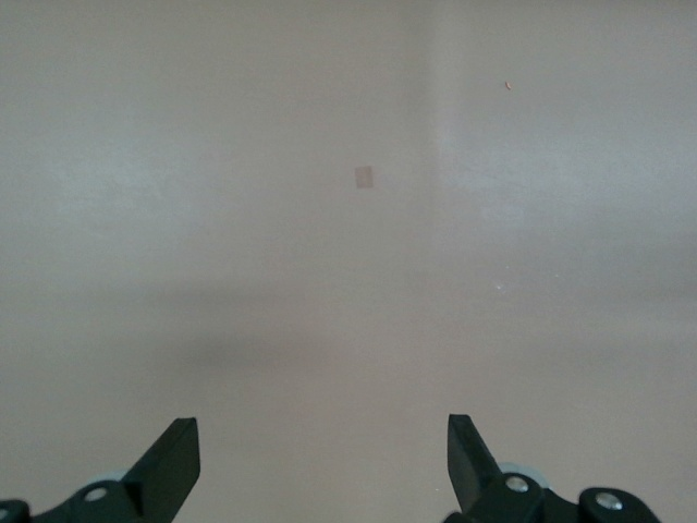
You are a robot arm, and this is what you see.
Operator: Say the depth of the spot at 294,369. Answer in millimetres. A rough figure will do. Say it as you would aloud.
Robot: Six hundred nineteen millimetres.
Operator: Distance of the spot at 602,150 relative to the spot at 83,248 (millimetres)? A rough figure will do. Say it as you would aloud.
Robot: Seven hundred forty-six millimetres.
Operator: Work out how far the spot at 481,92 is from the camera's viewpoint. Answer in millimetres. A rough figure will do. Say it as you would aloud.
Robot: Five hundred seventy-one millimetres.
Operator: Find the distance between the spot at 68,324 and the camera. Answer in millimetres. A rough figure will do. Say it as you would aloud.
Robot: Six hundred nineteen millimetres.
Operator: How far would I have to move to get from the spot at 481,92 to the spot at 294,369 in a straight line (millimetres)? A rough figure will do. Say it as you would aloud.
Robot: Four hundred seventy-one millimetres.
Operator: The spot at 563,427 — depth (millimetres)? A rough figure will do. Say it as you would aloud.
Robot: Six hundred twelve millimetres.
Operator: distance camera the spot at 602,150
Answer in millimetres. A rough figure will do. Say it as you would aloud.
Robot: Five hundred seventy-three millimetres.
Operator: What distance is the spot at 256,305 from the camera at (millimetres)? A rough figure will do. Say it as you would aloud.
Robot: Six hundred twelve millimetres.
